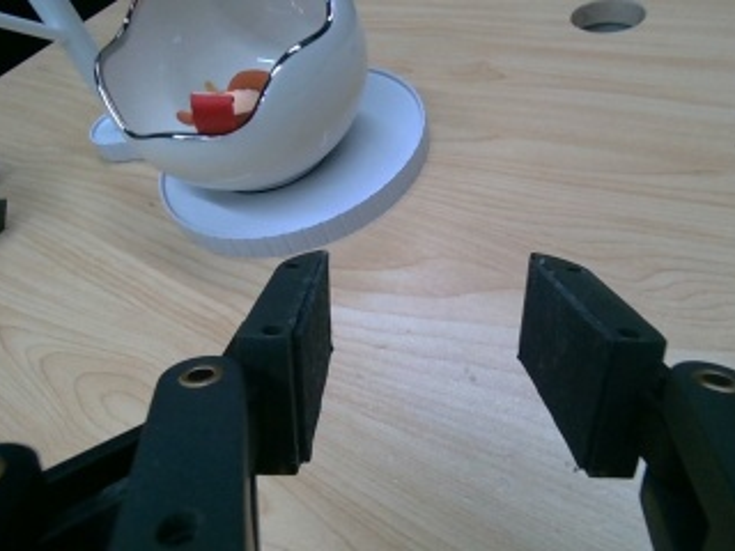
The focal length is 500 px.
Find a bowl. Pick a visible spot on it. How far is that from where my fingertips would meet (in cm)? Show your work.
Where the fingertips would meet: at (426, 304), depth: about 11.2 cm
Bowl: at (230, 74), depth: about 31.4 cm
Ahead = object depth - fingertip depth = 31.4 - 11.2 = 20.2 cm
Right of the fingertips: about -10.8 cm
Down from the fingertips: about -13.3 cm
Distance = sqrt(ahead^2 + right^2 + down^2) = sqrt(20.2^2 + (-10.8)^2 + (-13.3)^2) = 26.5 cm
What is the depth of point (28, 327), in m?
0.269
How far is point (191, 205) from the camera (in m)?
0.286
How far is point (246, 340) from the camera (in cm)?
7.3
